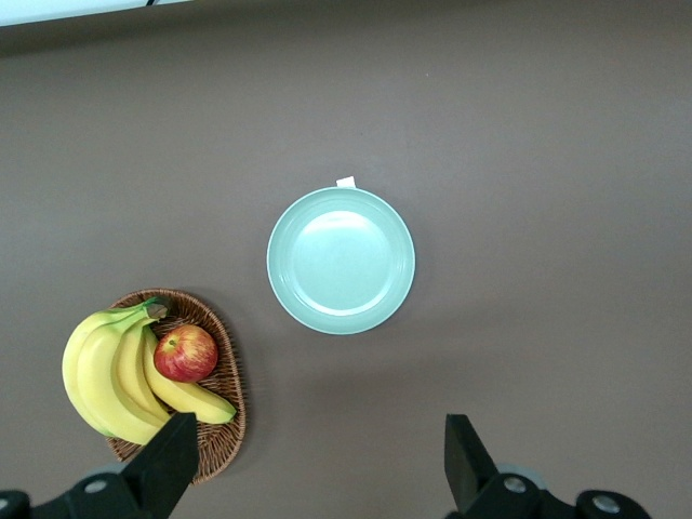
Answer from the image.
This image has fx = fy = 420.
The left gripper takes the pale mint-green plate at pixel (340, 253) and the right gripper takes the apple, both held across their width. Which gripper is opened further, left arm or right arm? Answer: left arm
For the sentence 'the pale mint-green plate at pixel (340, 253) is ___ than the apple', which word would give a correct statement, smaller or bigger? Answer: bigger
